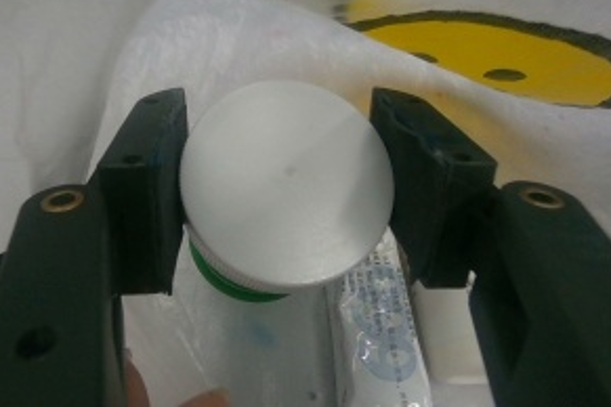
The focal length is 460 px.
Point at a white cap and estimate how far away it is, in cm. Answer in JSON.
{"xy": [286, 173], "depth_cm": 9.4}
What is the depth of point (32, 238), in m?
0.066
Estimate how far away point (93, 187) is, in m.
0.078
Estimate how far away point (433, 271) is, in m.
0.083
